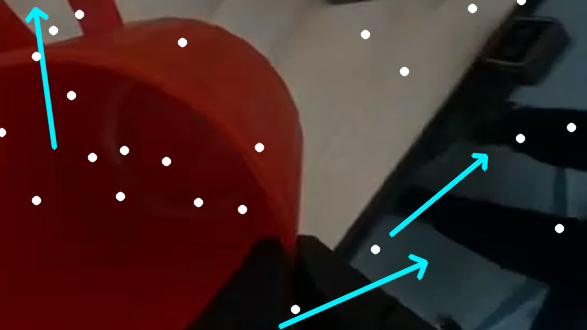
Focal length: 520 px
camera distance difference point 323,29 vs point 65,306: 26 cm
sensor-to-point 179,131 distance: 16 cm
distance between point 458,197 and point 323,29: 112 cm
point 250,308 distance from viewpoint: 7 cm
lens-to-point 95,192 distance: 15 cm
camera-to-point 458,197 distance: 142 cm
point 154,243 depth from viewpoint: 16 cm
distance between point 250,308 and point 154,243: 9 cm
